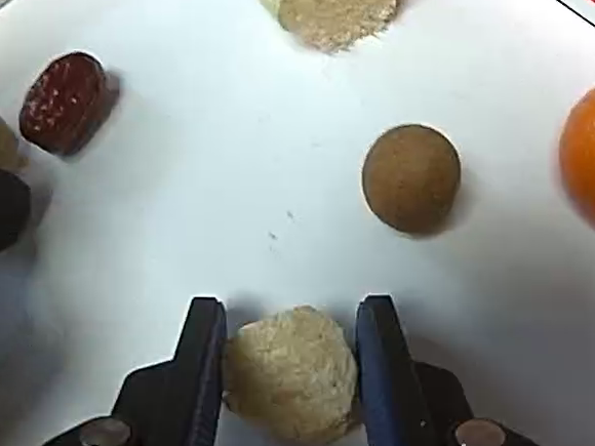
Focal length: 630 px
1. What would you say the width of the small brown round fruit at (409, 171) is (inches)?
0.8 inches
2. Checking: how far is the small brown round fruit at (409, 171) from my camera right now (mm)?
123 millimetres
